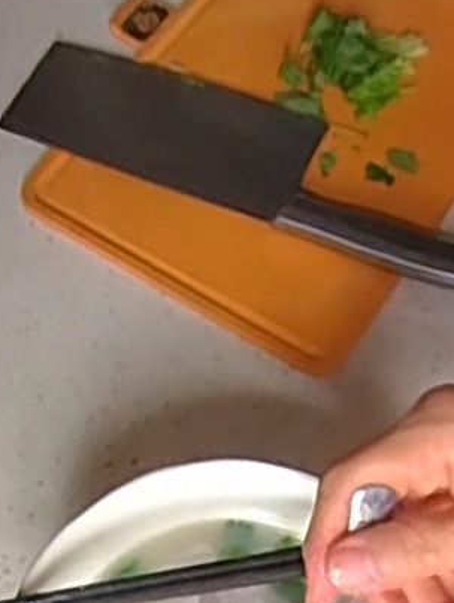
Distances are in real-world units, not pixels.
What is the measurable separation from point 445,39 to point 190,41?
0.15m

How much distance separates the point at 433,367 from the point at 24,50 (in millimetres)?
314

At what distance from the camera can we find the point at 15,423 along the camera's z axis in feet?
1.64

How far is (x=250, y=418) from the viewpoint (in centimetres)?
50.3

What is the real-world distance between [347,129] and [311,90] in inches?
1.27

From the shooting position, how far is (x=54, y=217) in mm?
561

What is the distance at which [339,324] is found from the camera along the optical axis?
53.1 centimetres

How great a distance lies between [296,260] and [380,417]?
9.6cm

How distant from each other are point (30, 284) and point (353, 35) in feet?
0.77

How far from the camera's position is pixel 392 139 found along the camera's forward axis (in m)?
0.59

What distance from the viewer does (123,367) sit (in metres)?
0.52

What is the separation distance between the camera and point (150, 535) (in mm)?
414

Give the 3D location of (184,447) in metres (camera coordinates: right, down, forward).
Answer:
(-0.021, 0.072, 0.495)

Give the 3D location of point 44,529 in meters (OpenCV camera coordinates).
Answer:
(-0.087, 0.108, 0.467)

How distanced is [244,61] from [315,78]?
0.140 ft

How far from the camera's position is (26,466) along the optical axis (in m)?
0.48

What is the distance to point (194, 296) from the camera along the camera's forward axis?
53.9 cm

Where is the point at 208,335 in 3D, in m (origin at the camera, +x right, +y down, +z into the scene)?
(-0.010, 0.018, 0.528)
